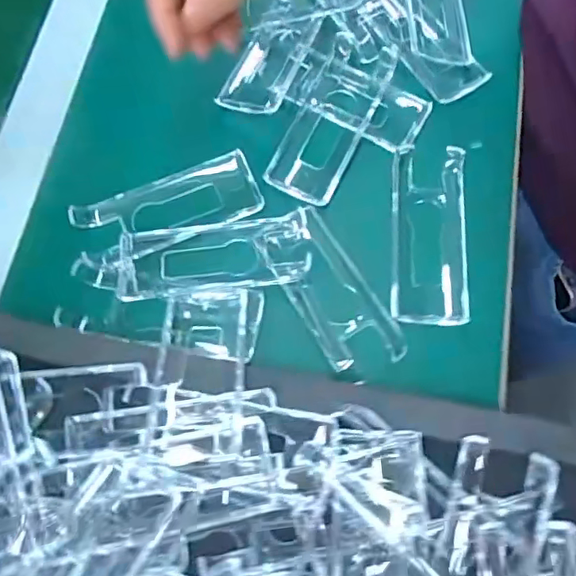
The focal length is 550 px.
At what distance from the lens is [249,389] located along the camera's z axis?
11.28 inches

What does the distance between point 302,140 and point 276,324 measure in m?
0.125

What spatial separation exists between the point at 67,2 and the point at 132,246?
0.705ft

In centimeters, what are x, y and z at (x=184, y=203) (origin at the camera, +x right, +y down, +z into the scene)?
(-6.5, -5.4, 35.1)

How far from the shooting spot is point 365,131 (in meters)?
0.351

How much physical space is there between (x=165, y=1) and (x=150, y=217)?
13.0 centimetres

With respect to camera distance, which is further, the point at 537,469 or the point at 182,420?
the point at 182,420

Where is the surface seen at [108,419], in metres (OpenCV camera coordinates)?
(-0.091, 0.067, 0.289)

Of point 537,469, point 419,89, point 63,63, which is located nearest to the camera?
point 537,469

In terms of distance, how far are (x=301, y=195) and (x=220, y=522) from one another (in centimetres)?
18.6

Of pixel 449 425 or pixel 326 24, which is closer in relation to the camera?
pixel 449 425

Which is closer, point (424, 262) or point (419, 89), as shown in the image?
point (424, 262)

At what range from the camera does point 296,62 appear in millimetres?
373

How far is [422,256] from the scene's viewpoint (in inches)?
12.95

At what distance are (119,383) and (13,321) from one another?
0.072 metres

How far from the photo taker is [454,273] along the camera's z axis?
1.062ft

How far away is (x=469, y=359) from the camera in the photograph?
1.216ft

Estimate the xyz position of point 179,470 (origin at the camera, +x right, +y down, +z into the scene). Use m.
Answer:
(-0.052, 0.087, 0.272)

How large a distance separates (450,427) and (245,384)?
10.7 cm

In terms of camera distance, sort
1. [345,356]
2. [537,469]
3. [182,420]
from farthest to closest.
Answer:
[345,356], [182,420], [537,469]

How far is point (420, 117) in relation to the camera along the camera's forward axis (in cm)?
35.7

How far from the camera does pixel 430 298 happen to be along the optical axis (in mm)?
319

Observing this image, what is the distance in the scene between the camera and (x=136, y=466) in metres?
0.272
